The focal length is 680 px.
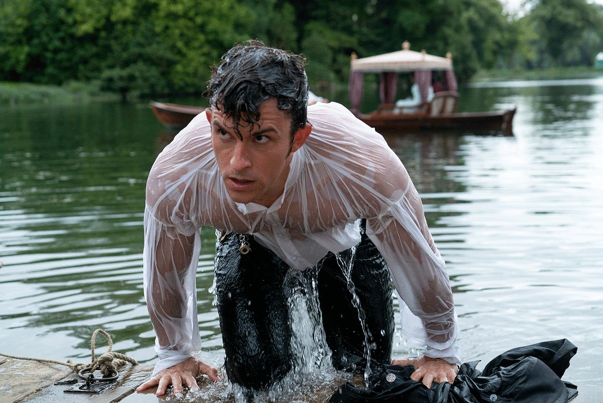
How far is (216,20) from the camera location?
41969 millimetres

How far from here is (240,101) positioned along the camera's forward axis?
2244 mm

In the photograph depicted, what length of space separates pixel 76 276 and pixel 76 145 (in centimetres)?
1145

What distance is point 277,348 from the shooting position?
122 inches

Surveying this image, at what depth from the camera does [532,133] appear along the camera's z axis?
17.4 metres

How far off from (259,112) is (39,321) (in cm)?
332

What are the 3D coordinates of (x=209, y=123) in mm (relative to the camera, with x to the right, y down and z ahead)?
(-350, -298, 2584)

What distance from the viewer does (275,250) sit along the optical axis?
10.2 ft

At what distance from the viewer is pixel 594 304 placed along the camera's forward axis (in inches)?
196

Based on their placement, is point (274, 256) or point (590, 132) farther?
point (590, 132)

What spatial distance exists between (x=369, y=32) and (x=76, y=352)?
48.1m

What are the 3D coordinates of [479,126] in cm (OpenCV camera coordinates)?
(483, -204, 1836)

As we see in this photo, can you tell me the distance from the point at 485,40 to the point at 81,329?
59.1m

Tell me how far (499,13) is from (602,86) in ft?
70.2

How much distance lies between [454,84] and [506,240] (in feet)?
48.9

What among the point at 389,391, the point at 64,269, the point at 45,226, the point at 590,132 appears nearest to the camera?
the point at 389,391

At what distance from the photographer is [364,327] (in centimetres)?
337

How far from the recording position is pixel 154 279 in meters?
3.03

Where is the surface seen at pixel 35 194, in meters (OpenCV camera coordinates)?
(-3.80, -0.09, 9.65)

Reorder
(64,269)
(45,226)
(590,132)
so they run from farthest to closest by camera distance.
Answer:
(590,132) > (45,226) > (64,269)

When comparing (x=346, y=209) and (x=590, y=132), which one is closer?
(x=346, y=209)

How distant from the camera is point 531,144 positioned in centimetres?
1509
